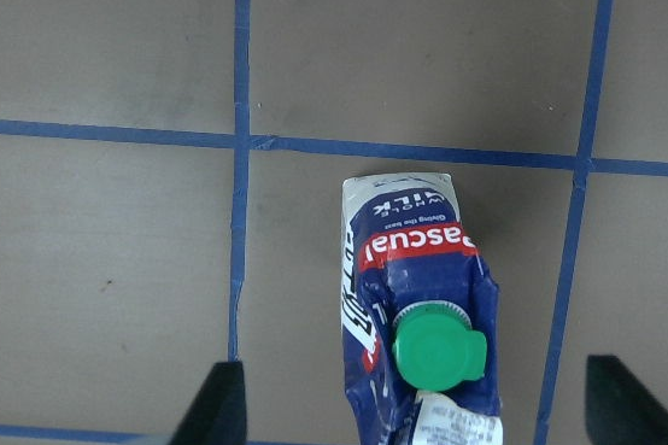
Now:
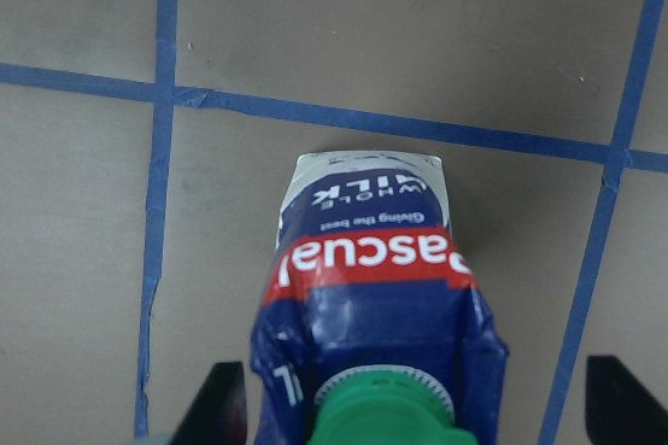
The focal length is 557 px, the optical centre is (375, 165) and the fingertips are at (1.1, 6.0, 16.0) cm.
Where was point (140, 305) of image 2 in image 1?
[229, 302]
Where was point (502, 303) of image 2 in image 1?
[506, 281]
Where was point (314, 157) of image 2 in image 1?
[357, 181]
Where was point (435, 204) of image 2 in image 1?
[451, 208]
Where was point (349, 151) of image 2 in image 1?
[383, 175]
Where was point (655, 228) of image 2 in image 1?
[616, 216]
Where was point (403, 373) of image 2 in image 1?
[442, 304]
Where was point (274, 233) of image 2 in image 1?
[335, 237]
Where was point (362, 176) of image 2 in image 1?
[403, 194]
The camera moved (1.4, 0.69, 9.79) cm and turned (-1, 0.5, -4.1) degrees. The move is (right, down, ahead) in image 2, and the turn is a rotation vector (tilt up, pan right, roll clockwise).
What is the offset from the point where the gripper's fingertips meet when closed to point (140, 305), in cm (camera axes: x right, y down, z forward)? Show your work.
Same point in image 1: (229, 302)
Lens distortion: small
Corrected for the turn = (229, 302) rotated by (1, -0.5, 4.1) degrees = (215, 281)
Disparity in x = 215 − 140 = 75 px
Pixels from centre = 215 − 375 = -160 px
Depth = (focal length × move right − pixels from centre × move ahead) ÷ disparity = (557 × 1.4 − (-160) × 9.79) ÷ 75 = (779.8 − (-1566.4)) ÷ 75 = 2346.2 ÷ 75 = 31.3 cm
Right of the camera = (x − centre x) × depth ÷ focal length = (140 − 375) × 31.3 ÷ 557 = -13.2 cm
Down from the camera = (y − centre y) × depth ÷ focal length = (305 − 165) × 31.3 ÷ 557 = 7.9 cm
From the fingertips = (right, down, depth) − fingertips = (-13.2, 7.9, 31.3) − (1.1, 6.0, 16.0) = (-14.3, 1.9, 15.3) cm
Would closing now pinch that exact spot? no
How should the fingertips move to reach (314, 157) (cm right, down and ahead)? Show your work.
Same point in image 1: (357, 181)
Lens distortion: small
Corrected for the turn = (357, 181) rotated by (1, -0.5, 4.1) degrees = (351, 170)
Disparity in x = 351 − 314 = 37 px
Pixels from centre = 351 − 375 = -24 px
Depth = (focal length × move right − pixels from centre × move ahead) ÷ disparity = (557 × 1.4 − (-24) × 9.79) ÷ 37 = (779.8 − (-234.96)) ÷ 37 = 1014.76 ÷ 37 = 27.4 cm
Right of the camera = (x − centre x) × depth ÷ focal length = (314 − 375) × 27.4 ÷ 557 = -3.0 cm
Down from the camera = (y − centre y) × depth ÷ focal length = (157 − 165) × 27.4 ÷ 557 = -0.4 cm
From the fingertips = (right, down, depth) − fingertips = (-3.0, -0.4, 27.4) − (1.1, 6.0, 16.0) = (-4.1, -6.4, 11.4) cm
Would closing now pinch that exact spot? no
